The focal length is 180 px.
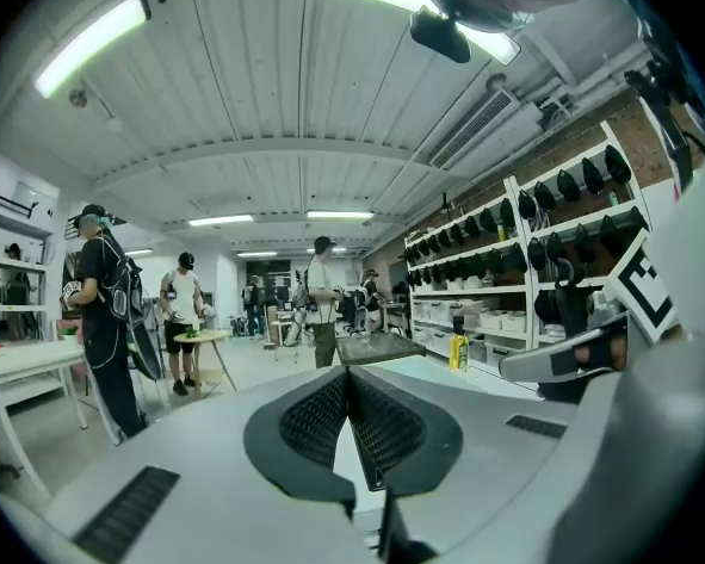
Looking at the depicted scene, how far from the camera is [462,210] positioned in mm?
2200

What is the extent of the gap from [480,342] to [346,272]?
411.2 cm

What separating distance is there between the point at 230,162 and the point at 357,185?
83.15 inches

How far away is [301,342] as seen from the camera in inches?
159.09

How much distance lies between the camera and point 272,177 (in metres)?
2.487

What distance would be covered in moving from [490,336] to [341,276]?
4269 millimetres

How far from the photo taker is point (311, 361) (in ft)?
9.491

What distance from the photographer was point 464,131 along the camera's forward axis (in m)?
1.503

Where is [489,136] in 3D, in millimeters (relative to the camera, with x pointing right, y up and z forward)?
(1586, 1643, 1419)

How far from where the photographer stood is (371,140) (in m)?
1.977

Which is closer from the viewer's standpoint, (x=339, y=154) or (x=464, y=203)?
(x=339, y=154)

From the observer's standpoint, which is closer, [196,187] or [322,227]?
[196,187]

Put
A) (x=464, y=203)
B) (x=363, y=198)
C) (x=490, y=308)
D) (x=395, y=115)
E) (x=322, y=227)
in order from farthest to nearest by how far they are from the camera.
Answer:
(x=322, y=227) > (x=363, y=198) > (x=464, y=203) > (x=490, y=308) > (x=395, y=115)

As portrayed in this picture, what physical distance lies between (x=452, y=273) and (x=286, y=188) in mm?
3013

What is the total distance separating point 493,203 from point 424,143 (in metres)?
1.066

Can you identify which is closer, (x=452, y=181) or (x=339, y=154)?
(x=339, y=154)

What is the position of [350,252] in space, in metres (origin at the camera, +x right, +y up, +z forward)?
(-0.071, 0.927, 5.520)

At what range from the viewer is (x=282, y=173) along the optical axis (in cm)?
245.4

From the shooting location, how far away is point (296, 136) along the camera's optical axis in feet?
5.842

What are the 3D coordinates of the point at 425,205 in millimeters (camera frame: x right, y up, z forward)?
(1651, 1714, 3733)

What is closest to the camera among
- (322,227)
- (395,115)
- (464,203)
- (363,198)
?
(395,115)

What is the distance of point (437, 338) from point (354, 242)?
11.993ft

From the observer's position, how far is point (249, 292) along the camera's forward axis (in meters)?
4.494
